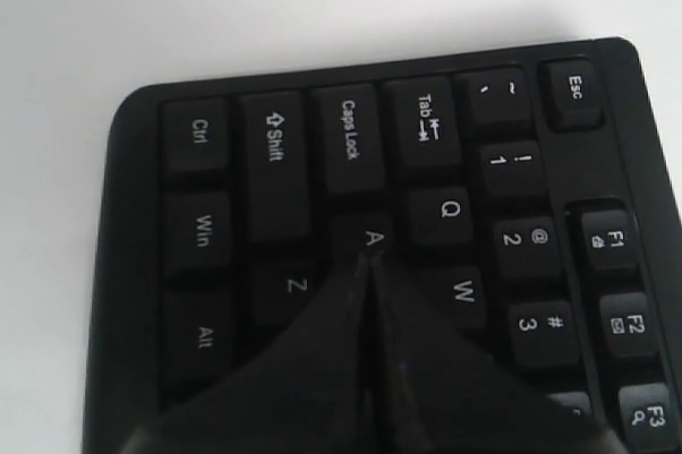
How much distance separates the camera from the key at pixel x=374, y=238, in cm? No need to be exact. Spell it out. thirteen centimetres
